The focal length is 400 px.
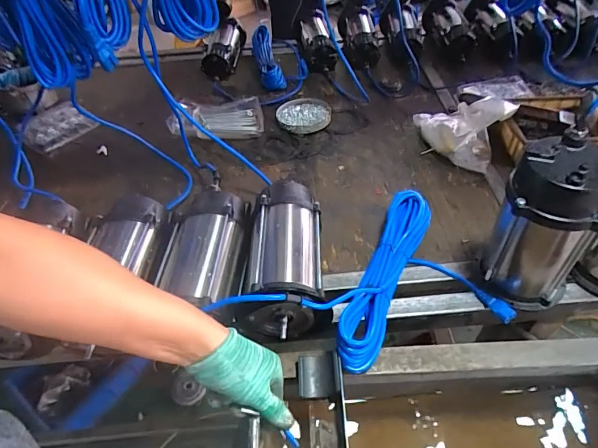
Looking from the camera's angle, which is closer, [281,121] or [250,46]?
[281,121]

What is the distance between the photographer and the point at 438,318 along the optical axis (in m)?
0.648

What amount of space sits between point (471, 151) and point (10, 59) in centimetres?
133.3

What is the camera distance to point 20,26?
620mm

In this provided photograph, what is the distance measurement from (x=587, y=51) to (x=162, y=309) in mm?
1252

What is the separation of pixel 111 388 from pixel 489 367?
115.3 cm

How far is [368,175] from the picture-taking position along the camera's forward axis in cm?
88.6

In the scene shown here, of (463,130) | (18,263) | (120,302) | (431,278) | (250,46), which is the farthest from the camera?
(250,46)

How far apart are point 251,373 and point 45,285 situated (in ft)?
0.737

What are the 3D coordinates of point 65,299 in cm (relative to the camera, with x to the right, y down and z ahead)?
(-22.0, 7.1, 37.8)

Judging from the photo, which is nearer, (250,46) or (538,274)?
(538,274)

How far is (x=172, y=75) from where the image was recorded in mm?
1303

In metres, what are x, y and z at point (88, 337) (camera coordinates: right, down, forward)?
(-0.211, 0.114, 0.402)

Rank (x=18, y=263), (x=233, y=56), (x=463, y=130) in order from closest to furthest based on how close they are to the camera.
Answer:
(x=18, y=263), (x=463, y=130), (x=233, y=56)

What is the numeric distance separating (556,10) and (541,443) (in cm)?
123.9

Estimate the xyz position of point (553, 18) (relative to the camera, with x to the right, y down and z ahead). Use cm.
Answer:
(77.0, -62.3, 118.9)

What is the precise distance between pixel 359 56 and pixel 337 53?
102 mm

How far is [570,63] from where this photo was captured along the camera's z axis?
108.7cm

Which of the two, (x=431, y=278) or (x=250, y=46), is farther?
(x=250, y=46)

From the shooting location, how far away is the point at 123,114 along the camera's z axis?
42.59 inches

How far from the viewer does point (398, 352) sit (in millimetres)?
608

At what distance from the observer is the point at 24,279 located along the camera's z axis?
363mm

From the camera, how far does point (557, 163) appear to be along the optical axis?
0.504 metres
